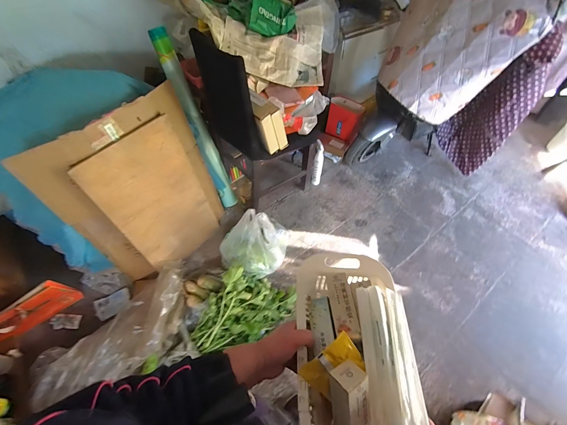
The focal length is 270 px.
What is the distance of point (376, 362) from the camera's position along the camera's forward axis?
39.9 centimetres

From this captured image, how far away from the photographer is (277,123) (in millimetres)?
1257

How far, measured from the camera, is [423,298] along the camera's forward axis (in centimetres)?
146.1

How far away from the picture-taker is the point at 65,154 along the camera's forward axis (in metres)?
0.934

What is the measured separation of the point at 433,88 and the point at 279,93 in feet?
2.650

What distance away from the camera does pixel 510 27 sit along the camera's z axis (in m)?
1.249

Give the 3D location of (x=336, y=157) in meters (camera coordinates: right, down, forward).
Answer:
(0.400, -0.418, 2.056)

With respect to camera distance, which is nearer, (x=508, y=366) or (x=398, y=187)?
(x=508, y=366)

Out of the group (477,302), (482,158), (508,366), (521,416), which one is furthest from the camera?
(482,158)

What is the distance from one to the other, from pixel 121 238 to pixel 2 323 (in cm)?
55.1

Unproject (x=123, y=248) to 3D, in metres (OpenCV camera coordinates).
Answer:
(-0.788, 0.179, 1.344)

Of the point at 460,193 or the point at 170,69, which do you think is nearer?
the point at 170,69

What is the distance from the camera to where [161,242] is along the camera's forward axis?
136.4 centimetres

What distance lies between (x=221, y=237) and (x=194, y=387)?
1.343m

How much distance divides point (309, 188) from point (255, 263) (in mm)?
718

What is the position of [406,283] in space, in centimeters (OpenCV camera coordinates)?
(68.4, 39.5, 151.2)

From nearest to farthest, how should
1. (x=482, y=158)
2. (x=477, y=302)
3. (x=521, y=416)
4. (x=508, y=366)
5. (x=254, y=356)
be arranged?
(x=254, y=356)
(x=521, y=416)
(x=508, y=366)
(x=477, y=302)
(x=482, y=158)

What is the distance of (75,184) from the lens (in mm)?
1000

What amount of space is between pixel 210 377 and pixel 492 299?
167.2 centimetres

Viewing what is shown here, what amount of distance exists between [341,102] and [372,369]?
196.6 cm

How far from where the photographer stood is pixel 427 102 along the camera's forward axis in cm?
147.4

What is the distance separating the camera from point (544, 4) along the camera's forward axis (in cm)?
118.0

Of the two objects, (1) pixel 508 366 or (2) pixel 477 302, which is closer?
(1) pixel 508 366
